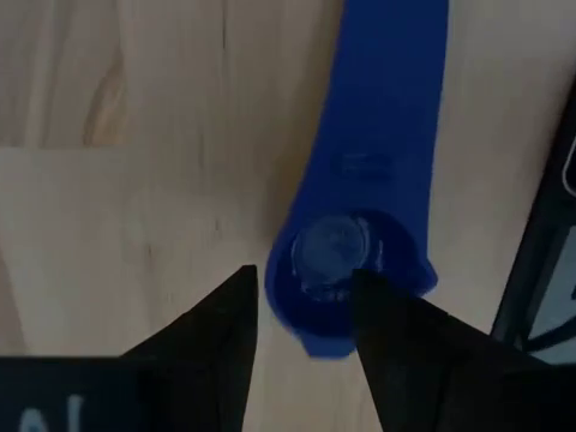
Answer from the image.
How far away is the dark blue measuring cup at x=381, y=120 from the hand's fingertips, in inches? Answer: 2.1 inches away.
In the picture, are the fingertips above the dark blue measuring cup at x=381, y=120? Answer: No.
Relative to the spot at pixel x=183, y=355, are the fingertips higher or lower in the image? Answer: The fingertips are higher in the image.
